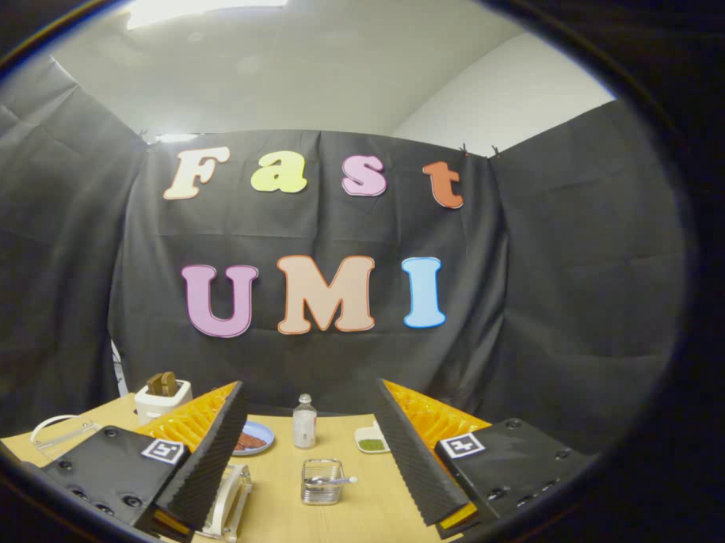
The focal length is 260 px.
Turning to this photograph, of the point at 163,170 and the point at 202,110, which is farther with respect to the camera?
the point at 202,110

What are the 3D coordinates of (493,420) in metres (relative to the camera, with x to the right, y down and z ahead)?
(0.628, 0.726, 0.856)

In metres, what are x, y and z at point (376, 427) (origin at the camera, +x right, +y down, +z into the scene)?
(0.069, 0.539, 0.656)

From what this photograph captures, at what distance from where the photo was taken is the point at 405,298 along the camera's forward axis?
39.32 inches

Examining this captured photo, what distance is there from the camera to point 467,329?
1008 millimetres

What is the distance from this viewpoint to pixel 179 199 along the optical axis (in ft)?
2.972

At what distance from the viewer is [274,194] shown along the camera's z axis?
3.311 feet

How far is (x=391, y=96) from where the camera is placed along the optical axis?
2114 millimetres

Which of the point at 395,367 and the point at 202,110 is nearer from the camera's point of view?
the point at 395,367

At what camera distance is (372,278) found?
995 millimetres

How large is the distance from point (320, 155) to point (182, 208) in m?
0.696

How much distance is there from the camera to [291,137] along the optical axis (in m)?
1.120

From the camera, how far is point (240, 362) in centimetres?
81.5

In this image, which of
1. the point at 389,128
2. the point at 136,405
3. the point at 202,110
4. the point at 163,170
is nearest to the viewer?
the point at 136,405

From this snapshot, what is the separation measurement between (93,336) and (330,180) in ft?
4.240

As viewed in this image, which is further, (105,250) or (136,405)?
(105,250)

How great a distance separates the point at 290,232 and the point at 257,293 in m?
0.301

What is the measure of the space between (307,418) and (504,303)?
98.6 cm

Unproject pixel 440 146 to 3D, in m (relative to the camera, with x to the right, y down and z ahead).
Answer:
(0.476, -0.804, 1.275)

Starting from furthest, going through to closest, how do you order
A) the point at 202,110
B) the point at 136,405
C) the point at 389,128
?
the point at 389,128 > the point at 202,110 > the point at 136,405

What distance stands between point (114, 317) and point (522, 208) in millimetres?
1947

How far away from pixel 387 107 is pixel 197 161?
7.400 feet

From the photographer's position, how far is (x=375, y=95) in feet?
6.878
